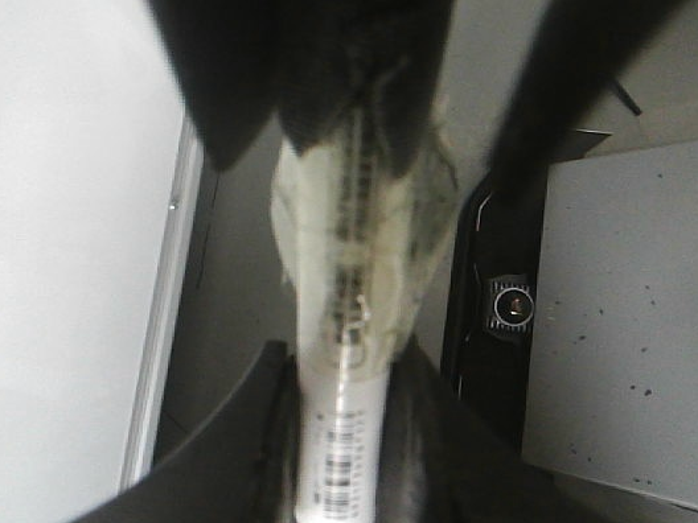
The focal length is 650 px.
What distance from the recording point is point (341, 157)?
0.078 m

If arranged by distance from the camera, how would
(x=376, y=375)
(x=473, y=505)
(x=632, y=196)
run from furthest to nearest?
(x=632, y=196)
(x=376, y=375)
(x=473, y=505)

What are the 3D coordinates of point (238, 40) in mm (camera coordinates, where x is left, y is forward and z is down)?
(12, 68, -23)

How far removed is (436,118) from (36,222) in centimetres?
26.1

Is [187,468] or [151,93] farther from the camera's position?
[151,93]

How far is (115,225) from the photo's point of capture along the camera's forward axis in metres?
0.332

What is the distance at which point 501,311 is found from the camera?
85.4 centimetres

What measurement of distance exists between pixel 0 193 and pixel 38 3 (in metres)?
0.088

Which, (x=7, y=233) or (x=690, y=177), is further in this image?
(x=690, y=177)

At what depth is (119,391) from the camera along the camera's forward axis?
342 mm

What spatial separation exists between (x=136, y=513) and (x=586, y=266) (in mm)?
719

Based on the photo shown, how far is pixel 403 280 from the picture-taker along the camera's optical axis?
0.093 m

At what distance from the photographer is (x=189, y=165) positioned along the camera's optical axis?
1.200 ft

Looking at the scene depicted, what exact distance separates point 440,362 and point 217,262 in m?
0.392

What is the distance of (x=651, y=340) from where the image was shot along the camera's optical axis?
599 mm

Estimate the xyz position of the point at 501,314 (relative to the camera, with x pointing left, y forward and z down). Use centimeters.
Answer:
(-20.0, 85.4, 7.0)

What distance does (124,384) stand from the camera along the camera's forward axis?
34.5 centimetres

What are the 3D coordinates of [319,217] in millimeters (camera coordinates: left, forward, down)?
(4, 84, -6)

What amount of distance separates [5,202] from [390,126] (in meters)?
0.260

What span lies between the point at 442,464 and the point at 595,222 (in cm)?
70.0

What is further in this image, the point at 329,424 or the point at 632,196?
the point at 632,196

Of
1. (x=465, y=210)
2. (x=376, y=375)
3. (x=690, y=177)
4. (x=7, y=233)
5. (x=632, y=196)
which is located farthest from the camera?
(x=465, y=210)

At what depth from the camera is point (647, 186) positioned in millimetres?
651
